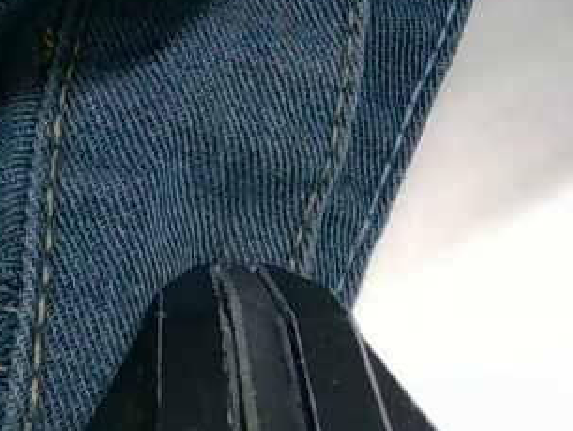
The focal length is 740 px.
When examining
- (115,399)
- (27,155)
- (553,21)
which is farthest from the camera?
(553,21)

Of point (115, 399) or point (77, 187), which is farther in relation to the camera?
point (77, 187)

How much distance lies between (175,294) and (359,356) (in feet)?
0.07

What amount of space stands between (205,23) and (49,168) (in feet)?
0.10

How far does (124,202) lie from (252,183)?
1.8cm

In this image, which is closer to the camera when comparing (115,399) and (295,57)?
(115,399)

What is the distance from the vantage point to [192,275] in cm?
8.2

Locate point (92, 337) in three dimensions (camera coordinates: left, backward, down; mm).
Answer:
(24, -89, 15)

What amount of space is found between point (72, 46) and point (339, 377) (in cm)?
5.8

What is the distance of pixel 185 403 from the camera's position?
62mm

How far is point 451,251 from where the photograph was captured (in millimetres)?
116

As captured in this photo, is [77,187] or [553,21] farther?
[553,21]

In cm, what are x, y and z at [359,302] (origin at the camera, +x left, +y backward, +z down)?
(-1.1, -11.3, 1.3)

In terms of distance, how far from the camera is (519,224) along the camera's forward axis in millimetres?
122

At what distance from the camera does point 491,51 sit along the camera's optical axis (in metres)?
0.13

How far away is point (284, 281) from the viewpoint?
8.2 cm

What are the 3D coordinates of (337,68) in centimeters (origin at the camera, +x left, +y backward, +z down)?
(-0.7, -10.5, -2.0)

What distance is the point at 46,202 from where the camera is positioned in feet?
0.30

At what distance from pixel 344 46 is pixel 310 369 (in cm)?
5.5

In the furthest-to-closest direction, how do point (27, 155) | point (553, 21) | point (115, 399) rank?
point (553, 21), point (27, 155), point (115, 399)

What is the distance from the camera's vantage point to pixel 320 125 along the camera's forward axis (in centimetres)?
10.3

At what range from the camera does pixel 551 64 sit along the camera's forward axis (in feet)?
0.43

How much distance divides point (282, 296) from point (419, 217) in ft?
0.14
